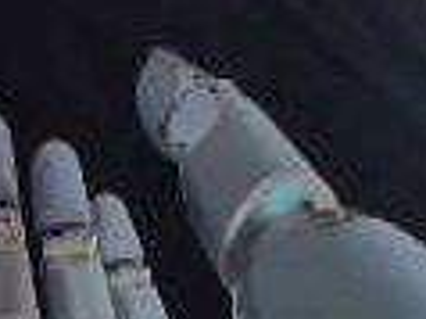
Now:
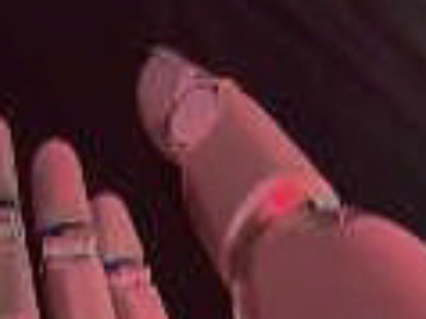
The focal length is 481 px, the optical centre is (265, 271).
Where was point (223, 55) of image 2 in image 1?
[222, 56]
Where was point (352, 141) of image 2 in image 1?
[351, 142]
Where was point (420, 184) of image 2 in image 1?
[419, 185]
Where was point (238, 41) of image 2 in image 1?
[237, 41]
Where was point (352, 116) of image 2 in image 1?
[351, 117]
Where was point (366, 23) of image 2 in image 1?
[366, 24]
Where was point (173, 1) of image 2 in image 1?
[172, 2]
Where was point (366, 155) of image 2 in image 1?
[365, 156]
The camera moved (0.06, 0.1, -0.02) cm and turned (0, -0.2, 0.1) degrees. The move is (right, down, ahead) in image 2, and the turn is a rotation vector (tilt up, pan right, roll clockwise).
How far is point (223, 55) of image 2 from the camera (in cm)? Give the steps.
In image 1: (222, 56)
Lens distortion: too large to triangulate
Depth by eye ≈ 88.9 cm
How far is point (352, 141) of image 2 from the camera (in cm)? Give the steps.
In image 1: (351, 142)
Lens distortion: too large to triangulate
Depth by eye ≈ 107.0 cm
